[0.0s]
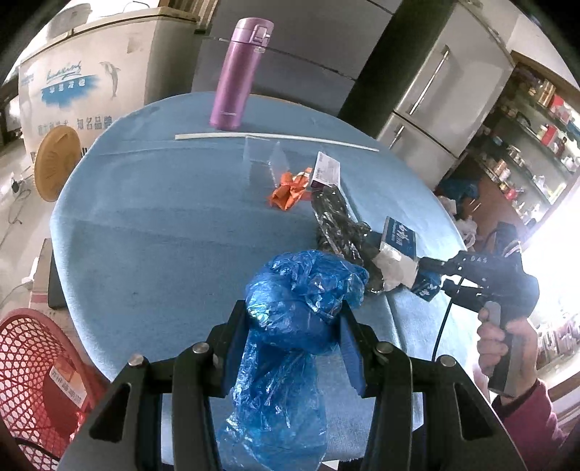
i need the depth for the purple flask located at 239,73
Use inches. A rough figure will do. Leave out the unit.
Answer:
11
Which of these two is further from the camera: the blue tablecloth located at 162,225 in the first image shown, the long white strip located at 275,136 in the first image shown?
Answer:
long white strip
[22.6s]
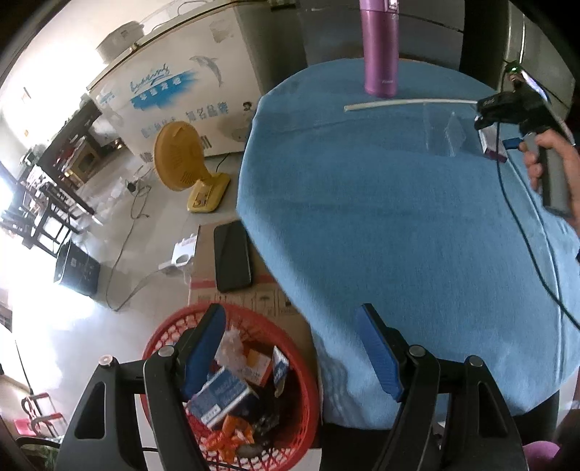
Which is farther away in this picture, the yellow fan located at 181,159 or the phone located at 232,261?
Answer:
yellow fan
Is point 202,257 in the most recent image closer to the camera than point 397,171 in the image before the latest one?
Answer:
Yes.
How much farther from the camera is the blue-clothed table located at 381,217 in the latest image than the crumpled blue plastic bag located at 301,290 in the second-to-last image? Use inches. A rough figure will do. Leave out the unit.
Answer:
3
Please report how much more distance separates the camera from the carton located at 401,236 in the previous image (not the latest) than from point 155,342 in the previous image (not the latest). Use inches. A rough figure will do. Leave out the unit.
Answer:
5
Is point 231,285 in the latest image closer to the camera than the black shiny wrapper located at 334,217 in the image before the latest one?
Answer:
No.
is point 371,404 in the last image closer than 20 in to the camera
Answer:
Yes.
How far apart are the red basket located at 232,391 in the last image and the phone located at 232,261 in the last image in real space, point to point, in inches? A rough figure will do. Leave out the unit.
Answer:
9
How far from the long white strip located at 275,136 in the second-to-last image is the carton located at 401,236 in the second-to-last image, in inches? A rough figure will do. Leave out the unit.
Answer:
12
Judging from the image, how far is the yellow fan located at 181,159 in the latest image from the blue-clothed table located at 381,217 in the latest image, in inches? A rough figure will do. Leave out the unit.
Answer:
37
